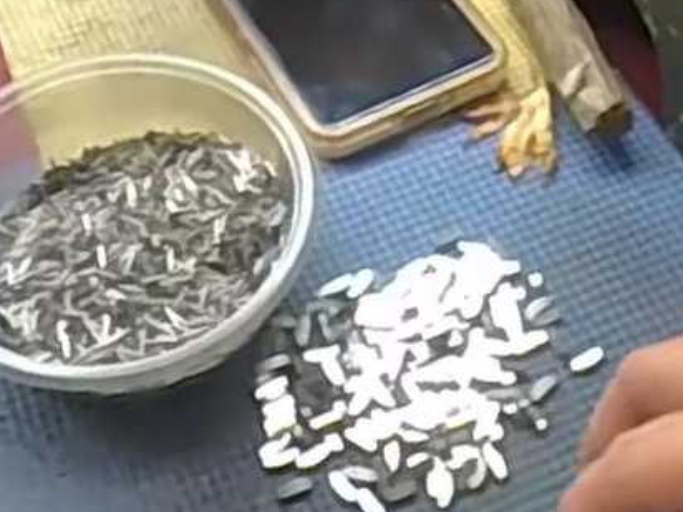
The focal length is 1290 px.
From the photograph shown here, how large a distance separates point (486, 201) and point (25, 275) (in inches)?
5.78

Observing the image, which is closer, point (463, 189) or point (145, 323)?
point (145, 323)

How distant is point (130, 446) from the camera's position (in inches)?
14.69

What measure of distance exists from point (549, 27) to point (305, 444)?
0.171 meters

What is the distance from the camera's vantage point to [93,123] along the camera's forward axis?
42.0cm

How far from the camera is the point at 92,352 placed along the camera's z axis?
36.4cm

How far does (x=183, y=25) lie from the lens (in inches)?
18.53

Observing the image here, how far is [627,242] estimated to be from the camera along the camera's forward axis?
408mm

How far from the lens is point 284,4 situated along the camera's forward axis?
456mm

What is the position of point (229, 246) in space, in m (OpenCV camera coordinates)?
(-0.033, -0.003, 0.379)

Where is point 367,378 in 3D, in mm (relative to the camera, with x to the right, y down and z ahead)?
(8, 36, 379)

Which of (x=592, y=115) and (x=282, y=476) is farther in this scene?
(x=592, y=115)

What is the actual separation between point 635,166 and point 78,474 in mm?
203

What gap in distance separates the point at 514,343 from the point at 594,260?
0.042 metres

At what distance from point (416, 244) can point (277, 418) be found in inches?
2.95

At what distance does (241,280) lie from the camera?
1.232 ft

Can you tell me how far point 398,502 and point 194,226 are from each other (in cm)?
10.1

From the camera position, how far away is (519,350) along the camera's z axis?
1.260ft

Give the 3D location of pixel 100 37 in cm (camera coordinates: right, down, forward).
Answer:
(-8.8, -8.0, 47.0)

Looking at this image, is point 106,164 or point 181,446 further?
point 106,164

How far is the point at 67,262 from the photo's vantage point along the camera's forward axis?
1.271 feet
